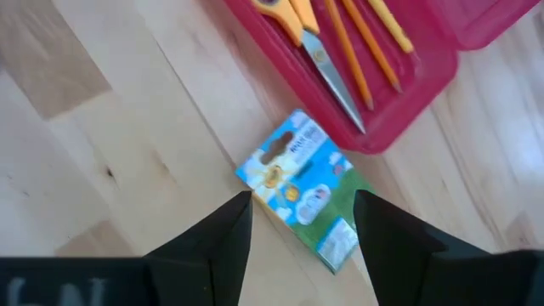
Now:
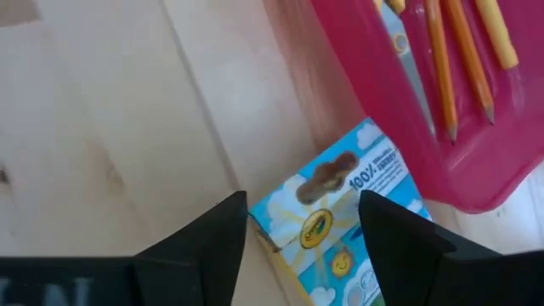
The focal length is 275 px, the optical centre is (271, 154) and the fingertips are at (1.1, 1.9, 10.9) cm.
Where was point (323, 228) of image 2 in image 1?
[277, 176]
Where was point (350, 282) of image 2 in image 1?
[299, 203]
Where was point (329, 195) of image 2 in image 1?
[278, 158]
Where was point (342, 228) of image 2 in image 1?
[288, 174]
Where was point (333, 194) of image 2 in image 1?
[280, 156]
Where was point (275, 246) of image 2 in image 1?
[251, 188]
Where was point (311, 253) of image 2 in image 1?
[272, 190]
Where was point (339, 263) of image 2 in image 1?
[290, 194]
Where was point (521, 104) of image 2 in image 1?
[420, 76]
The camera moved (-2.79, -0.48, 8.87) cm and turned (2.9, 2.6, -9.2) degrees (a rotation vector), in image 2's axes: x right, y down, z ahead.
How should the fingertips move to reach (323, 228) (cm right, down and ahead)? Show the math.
Same point in image 1: (277, 176)
Lens distortion: small
Corrected for the turn = (277, 176) rotated by (-2.9, -2.6, 9.2) degrees = (260, 190)
Shift in x = 260 - 323 = -63 px
Pixels from centre = 260 - 271 = -11 px
Depth = (focal length * move right - pixels from centre * move ahead) / shift = (275 * (-2.79) - (-11) * 8.87) / (-63) = (-767.25 - (-97.57)) / (-63) = -669.68 / (-63) = 10.6 cm
Right of the camera = (x - centre x) * depth / focal length = (323 - 271) * 10.6 / 275 = 2.0 cm
Down from the camera = (y - centre y) * depth / focal length = (228 - 154) * 10.6 / 275 = 2.9 cm
From the fingertips = (right, down, depth) - fingertips = (2.0, 2.9, 10.6) - (1.1, 1.9, 10.9) = (0.9, 1.0, -0.3) cm
Between the fingers? yes
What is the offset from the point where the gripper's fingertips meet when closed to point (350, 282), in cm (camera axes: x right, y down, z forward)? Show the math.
Same point in image 1: (299, 203)
Lens distortion: small
Corrected for the turn = (299, 203) rotated by (-2.9, -2.6, 9.2) degrees = (277, 220)
Shift in x = 277 - 350 = -73 px
Pixels from centre = 277 - 271 = 6 px
Depth = (focal length * move right - pixels from centre * move ahead) / shift = (275 * (-2.79) - 6 * 8.87) / (-73) = (-767.25 - 53.22) / (-73) = -820.47 / (-73) = 11.2 cm
Right of the camera = (x - centre x) * depth / focal length = (350 - 271) * 11.2 / 275 = 3.2 cm
Down from the camera = (y - centre y) * depth / focal length = (282 - 154) * 11.2 / 275 = 5.2 cm
From the fingertips = (right, down, depth) - fingertips = (3.2, 5.2, 11.2) - (1.1, 1.9, 10.9) = (2.1, 3.3, 0.3) cm
Between the fingers? no
